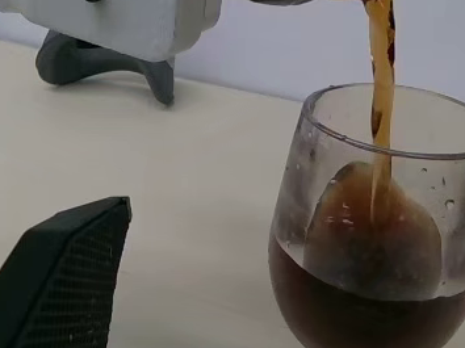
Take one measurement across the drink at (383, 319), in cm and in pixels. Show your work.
Actual span ≈ 5.9 cm
Opposite edges: (275, 296), (451, 334)
Apparent span = sqrt((451 - 275)^2 + (334 - 296)^2) = 180 px
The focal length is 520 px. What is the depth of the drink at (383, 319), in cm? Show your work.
Depth = focal length * actual span / apparent span = 520 * 5.9 / 180 = 17.0 cm
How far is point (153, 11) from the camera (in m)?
0.12
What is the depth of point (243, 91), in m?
0.69
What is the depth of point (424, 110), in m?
0.18
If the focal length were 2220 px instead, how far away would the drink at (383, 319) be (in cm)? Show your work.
Depth = focal length * actual span / apparent span = 2220 * 5.9 / 180 = 72.8 cm
